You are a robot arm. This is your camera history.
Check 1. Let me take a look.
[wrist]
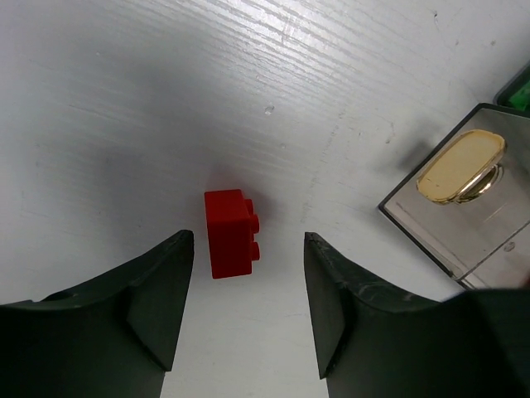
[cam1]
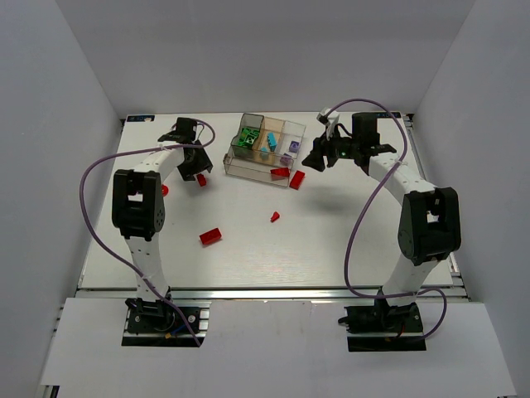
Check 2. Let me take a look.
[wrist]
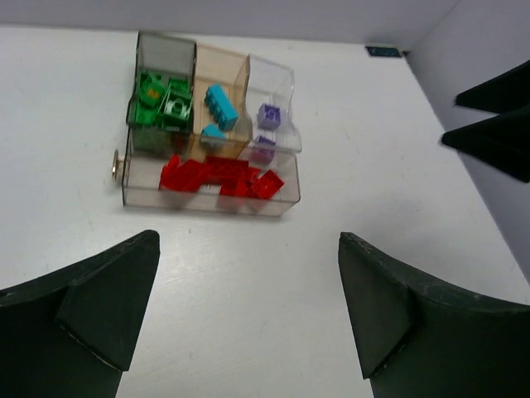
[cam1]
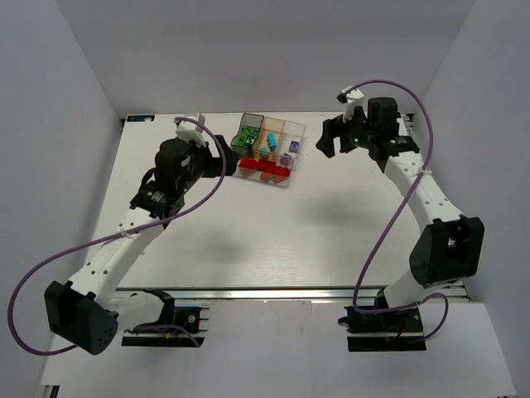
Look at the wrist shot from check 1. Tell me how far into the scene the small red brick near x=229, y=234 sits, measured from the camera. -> Roughly 5.7 in.
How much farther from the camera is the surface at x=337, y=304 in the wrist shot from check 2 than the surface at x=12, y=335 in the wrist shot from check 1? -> 16.6 in.
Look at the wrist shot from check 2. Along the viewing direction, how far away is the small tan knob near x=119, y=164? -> Roughly 15.8 in.
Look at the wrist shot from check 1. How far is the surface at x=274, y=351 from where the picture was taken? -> Roughly 9.2 in.
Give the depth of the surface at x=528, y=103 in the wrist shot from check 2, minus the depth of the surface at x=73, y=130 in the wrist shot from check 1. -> 7.1 in.
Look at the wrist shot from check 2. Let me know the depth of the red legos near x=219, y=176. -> Roughly 17.9 in.
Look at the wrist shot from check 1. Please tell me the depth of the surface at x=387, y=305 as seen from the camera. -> Roughly 2.6 in.
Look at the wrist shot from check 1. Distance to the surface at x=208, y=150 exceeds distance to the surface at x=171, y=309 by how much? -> Roughly 1.7 in.
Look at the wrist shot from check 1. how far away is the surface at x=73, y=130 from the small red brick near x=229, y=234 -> Roughly 3.3 in.
